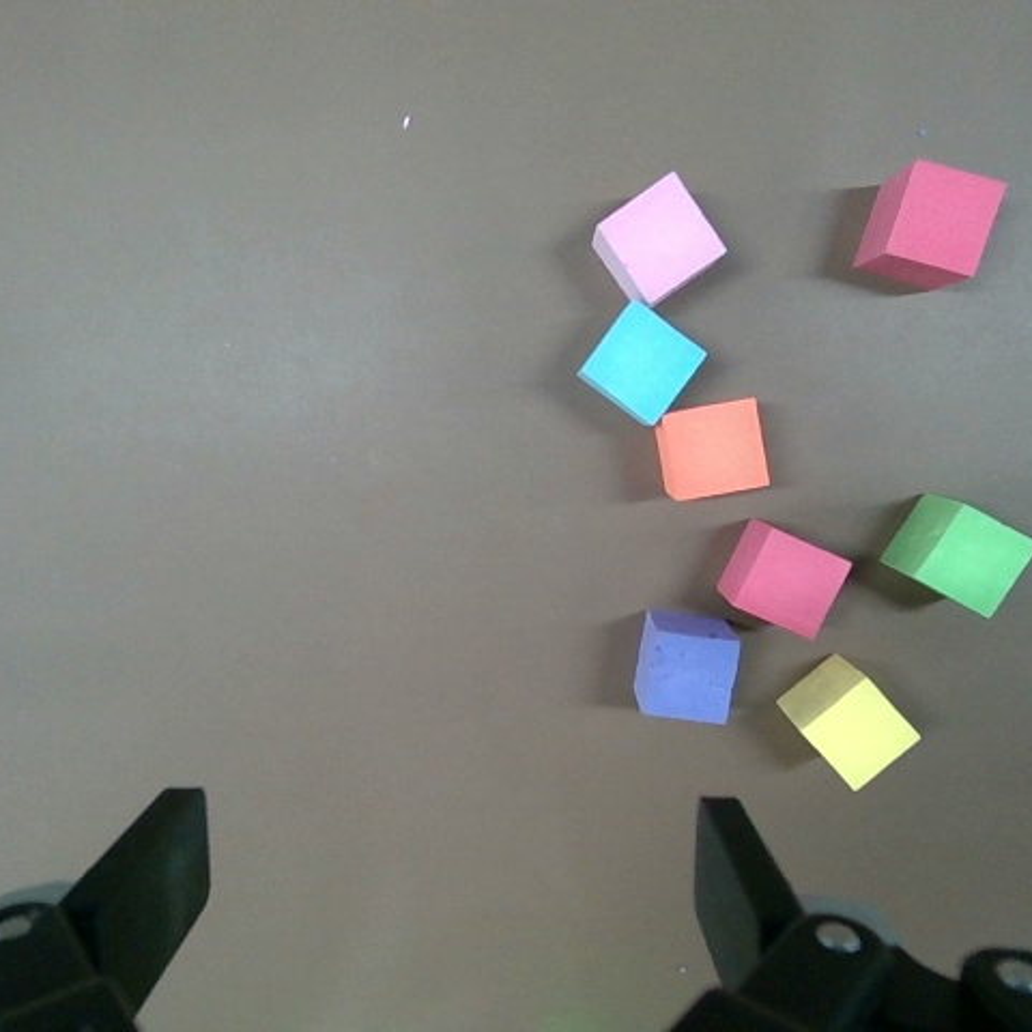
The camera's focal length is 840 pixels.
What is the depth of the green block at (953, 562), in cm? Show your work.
Real size ≈ 5.9 cm
Edge pixels: (938, 592), (980, 512)
Size in pixels = √((980 - 938)² + (592 - 512)²) = 90 px
Distance from the camera = focal length × real size / size in pixels = 840 × 5.9 / 90 = 55.1 cm
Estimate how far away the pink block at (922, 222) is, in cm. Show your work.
Real size ≈ 7.6 cm
Edge pixels: (873, 206), (985, 243)
Size in pixels = √((985 - 873)² + (243 - 206)²) = 118 px
Distance from the camera = focal length × real size / size in pixels = 840 × 7.6 / 118 = 54.1 cm
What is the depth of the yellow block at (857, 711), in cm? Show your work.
Real size ≈ 5.7 cm
Edge pixels: (817, 747), (880, 691)
Size in pixels = √((880 - 817)² + (747 - 691)²) = 84 px
Distance from the camera = focal length × real size / size in pixels = 840 × 5.7 / 84 = 57.0 cm
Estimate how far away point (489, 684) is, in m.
0.644
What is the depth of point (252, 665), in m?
0.651
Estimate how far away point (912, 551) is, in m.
0.579
